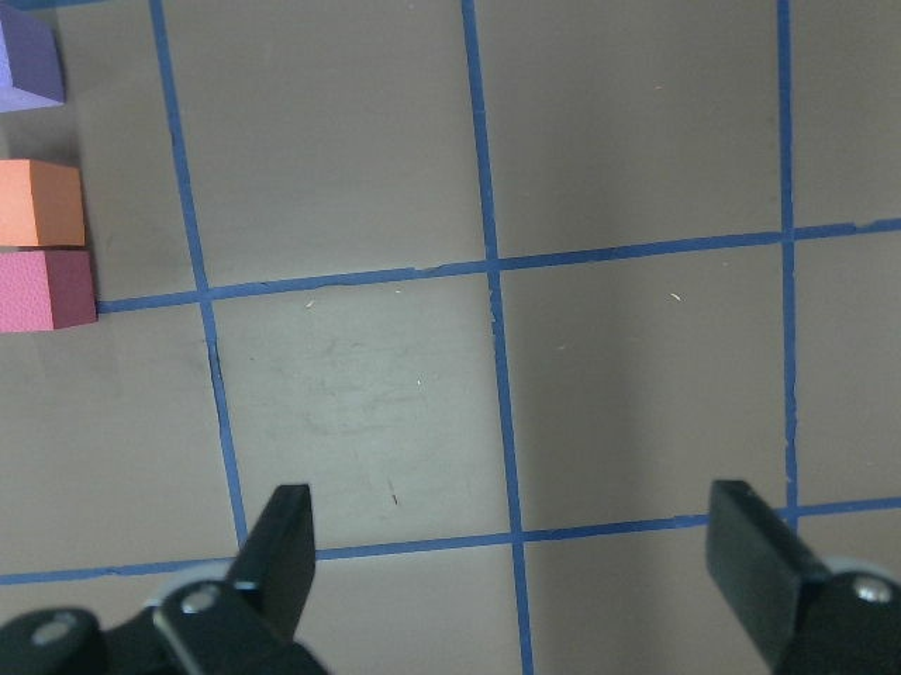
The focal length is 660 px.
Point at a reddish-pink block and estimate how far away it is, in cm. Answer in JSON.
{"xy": [45, 284], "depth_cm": 47.9}
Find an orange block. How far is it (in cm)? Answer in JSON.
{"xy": [42, 211], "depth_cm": 48.0}
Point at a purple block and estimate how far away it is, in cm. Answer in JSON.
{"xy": [30, 59], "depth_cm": 47.5}
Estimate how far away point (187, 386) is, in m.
0.55
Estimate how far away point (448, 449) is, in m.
0.56
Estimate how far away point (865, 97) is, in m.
0.51
